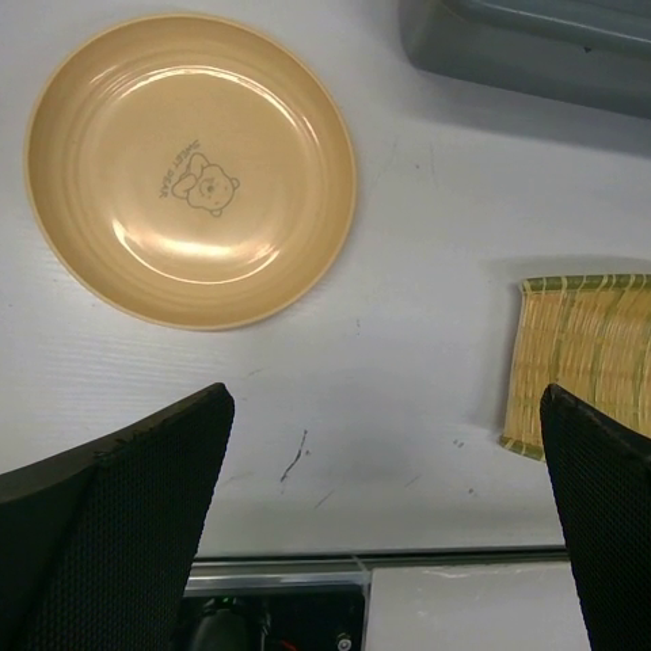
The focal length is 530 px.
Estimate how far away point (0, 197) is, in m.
0.328
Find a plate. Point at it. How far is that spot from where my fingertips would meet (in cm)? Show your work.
Where the fingertips would meet: at (382, 390), depth ~ 14.9 cm
Plate: at (191, 170), depth ~ 35.0 cm
Ahead = object depth - fingertip depth = 35.0 - 14.9 = 20.1 cm
Right of the fingertips ~ -13.4 cm
Down from the fingertips ~ -12.2 cm
Straight-line distance = sqrt(ahead**2 + right**2 + down**2) = sqrt(20.1**2 + (-13.4)**2 + (-12.2)**2) = 27.1 cm
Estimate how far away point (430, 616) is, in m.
0.402
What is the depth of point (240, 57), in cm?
34.6
